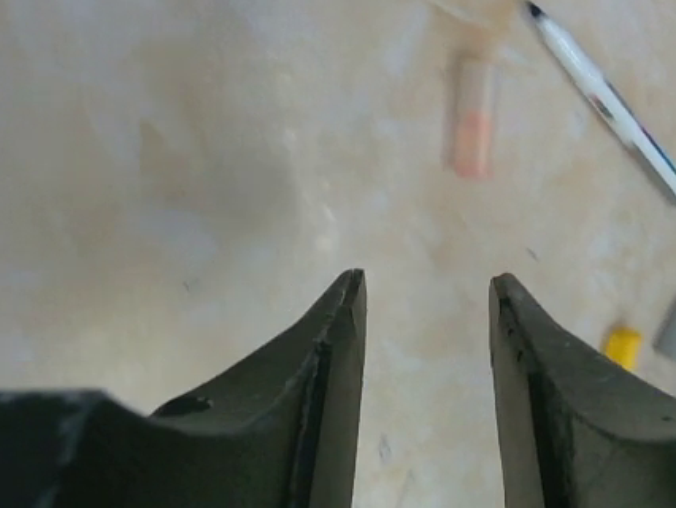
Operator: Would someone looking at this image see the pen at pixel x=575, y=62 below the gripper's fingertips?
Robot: No.
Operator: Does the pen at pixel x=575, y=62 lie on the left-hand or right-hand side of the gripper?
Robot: Right for the pen at pixel x=575, y=62.
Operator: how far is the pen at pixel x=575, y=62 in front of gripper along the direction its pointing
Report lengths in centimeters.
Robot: Roughly 10.2 centimeters ahead of the tips.
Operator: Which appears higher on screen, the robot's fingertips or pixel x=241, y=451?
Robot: In the photo, the robot's fingertips appear higher than pixel x=241, y=451.
